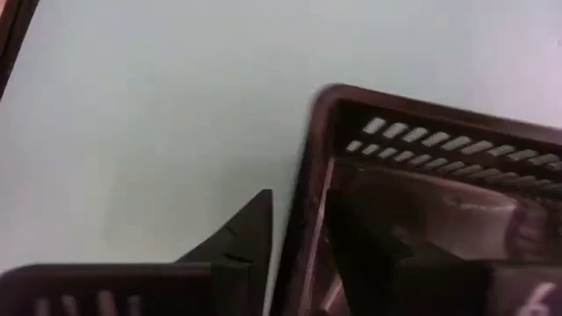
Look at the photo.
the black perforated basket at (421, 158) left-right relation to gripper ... Right.
